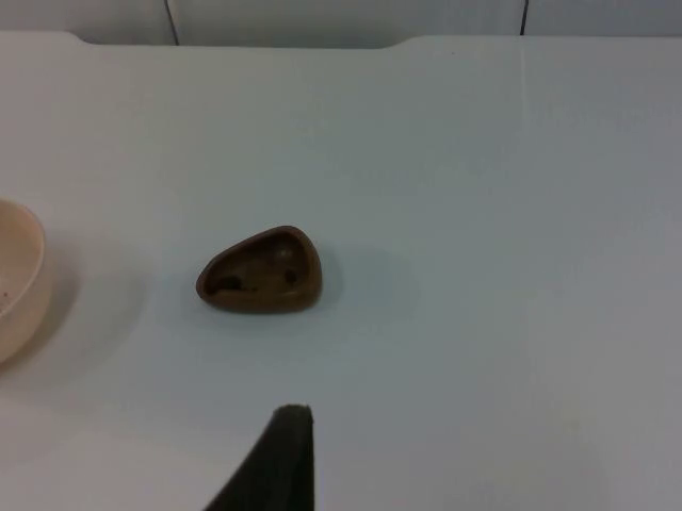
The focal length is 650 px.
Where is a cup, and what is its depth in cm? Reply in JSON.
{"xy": [261, 272], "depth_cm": 50.8}
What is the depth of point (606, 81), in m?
0.653
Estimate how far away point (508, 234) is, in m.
0.525
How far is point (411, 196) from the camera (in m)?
0.561
